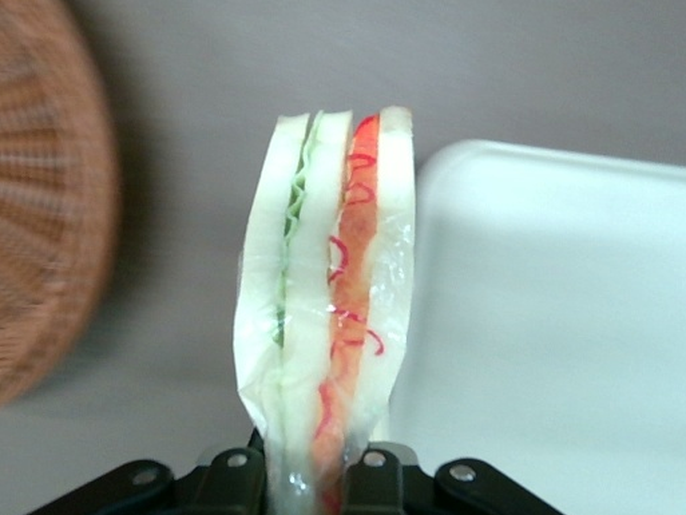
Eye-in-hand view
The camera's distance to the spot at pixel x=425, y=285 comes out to 0.297 m.
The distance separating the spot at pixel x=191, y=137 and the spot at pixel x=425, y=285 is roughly 0.156 m.
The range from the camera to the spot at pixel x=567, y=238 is 0.282 m.
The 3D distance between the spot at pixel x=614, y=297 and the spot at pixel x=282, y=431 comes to 0.238 m.
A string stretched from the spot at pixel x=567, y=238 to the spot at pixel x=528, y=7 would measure 0.123 m.
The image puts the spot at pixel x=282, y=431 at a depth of 0.117 m.
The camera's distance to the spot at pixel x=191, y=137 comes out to 0.292 m.
